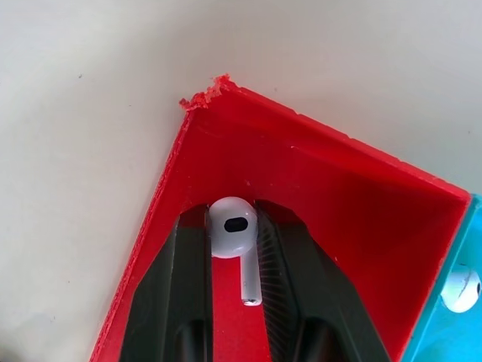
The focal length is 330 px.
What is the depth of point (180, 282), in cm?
6.5
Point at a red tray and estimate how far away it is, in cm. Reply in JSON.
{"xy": [273, 158], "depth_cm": 10.4}
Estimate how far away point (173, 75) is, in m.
0.10
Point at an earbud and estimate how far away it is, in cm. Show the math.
Location: (463, 287)
Edge pixels: (452, 310), (472, 269)
Span in pixels = √((472 − 452)² + (310 − 269)²) = 46 px
Real span ≈ 1.6 cm
Distance from the camera = focal length × real span ÷ span in pixels = 330 × 1.6 ÷ 46 = 11.5 cm
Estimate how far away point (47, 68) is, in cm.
9.6
